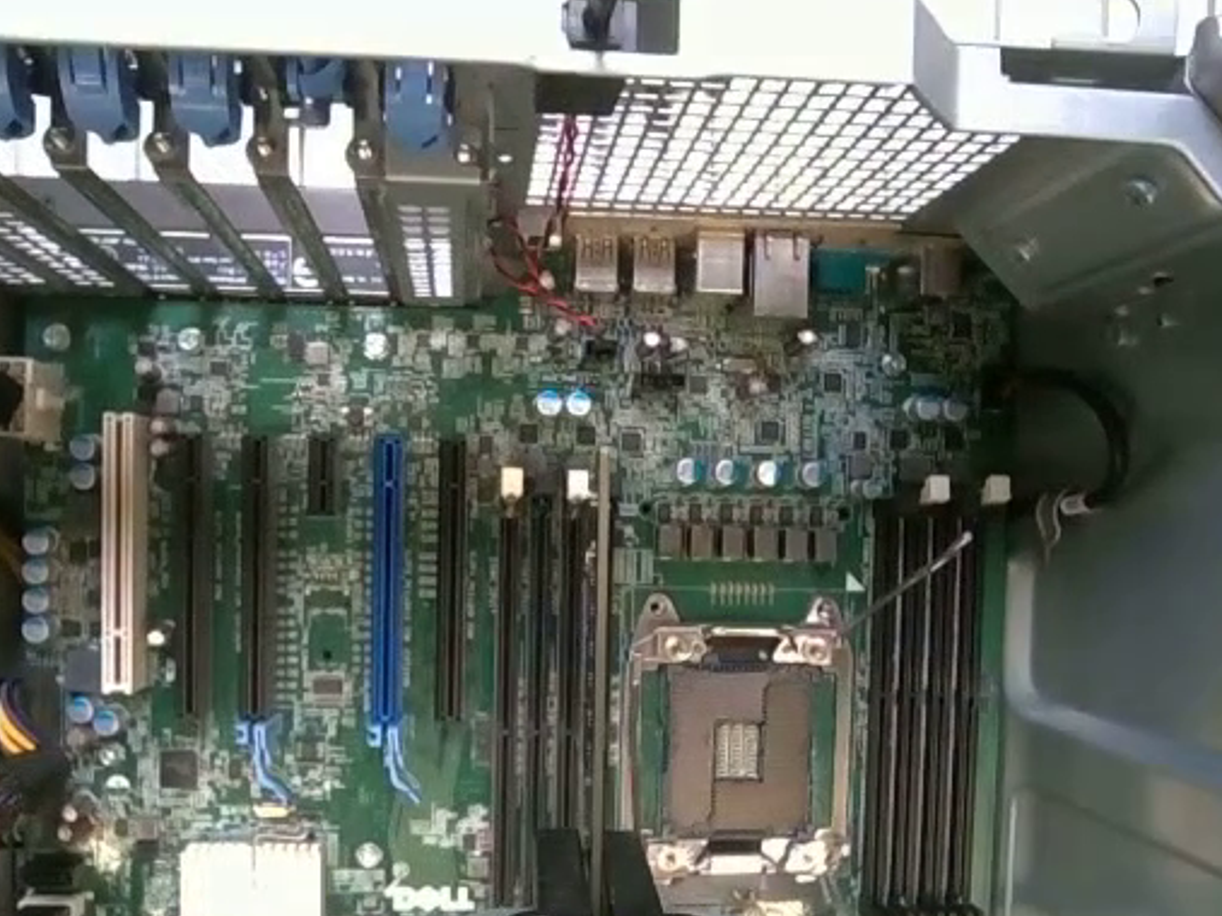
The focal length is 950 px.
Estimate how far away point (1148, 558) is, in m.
0.258
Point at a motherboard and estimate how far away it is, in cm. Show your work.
Location: (398, 591)
Endpoints: (26, 671), (998, 607)
Span in the image = sqrt((998 - 26)^2 + (671 - 607)^2) = 974 px
Actual span ≈ 31.9 cm
Distance from the camera = focal length * actual span / span in the image = 950 * 31.9 / 974 = 31.1 cm
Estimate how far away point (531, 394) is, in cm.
30.8
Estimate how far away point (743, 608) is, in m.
0.314
